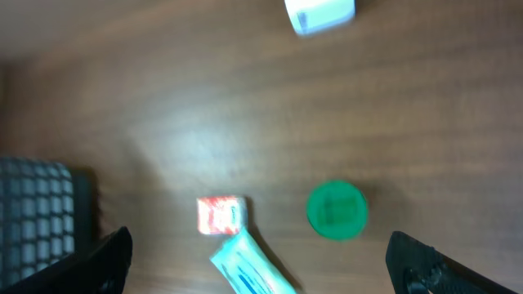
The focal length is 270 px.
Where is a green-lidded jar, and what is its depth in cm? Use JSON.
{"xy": [337, 204], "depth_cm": 29.1}
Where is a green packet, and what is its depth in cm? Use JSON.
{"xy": [240, 260], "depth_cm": 37.8}
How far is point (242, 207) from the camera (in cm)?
39.9
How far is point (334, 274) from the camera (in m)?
0.360
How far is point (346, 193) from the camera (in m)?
0.289
